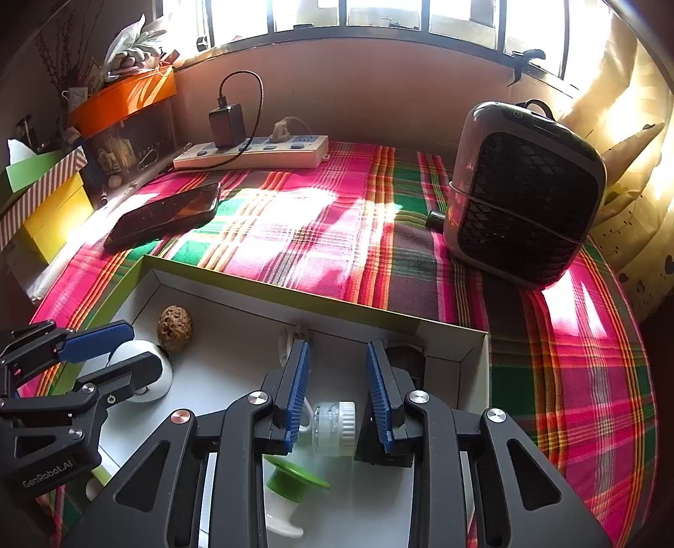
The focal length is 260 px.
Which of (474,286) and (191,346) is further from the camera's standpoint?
(474,286)

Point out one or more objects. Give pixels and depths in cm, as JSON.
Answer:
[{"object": "white lid", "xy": [347, 428], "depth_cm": 9.9}, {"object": "grey mini heater", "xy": [522, 194], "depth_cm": 12.8}]

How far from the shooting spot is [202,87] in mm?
385

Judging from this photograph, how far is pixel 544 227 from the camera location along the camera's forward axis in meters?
0.130

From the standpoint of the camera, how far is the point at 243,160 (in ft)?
1.066

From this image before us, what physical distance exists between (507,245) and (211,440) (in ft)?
0.663

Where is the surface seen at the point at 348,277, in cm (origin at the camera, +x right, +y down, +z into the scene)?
(1.0, -0.5, 19.0)

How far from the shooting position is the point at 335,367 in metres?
0.143

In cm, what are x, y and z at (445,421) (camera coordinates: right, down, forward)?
(3.3, 4.1, 6.4)

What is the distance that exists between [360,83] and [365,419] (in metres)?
0.472

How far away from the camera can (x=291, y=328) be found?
15.4 centimetres

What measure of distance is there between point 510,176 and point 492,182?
14 mm

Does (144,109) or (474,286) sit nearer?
(474,286)

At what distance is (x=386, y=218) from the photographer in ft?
0.781

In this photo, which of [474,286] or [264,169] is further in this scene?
[264,169]

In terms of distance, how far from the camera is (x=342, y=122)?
16.02 inches

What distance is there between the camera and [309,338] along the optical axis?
149 millimetres

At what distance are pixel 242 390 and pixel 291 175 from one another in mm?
261
